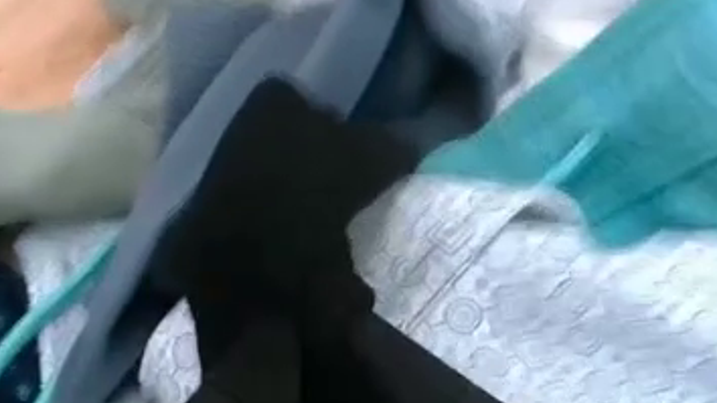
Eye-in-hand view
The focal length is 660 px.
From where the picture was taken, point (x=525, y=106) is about twenty-one centimetres away.
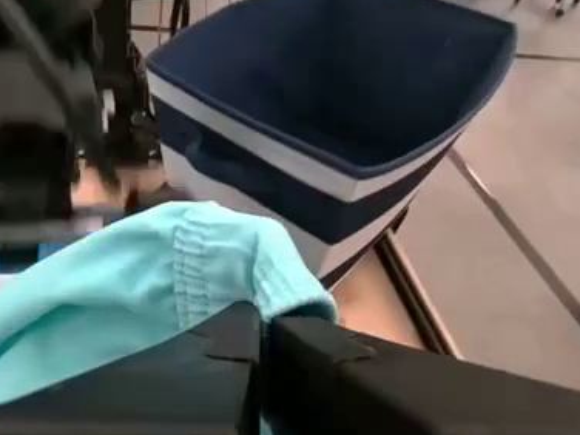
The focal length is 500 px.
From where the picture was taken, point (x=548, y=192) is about two hundred sixty-one centimetres away.
